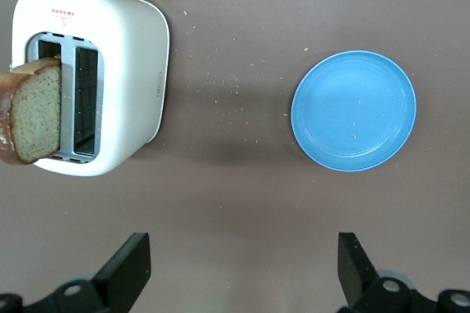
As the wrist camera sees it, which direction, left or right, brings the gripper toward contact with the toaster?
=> Left
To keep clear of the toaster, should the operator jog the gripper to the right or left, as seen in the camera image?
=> Right
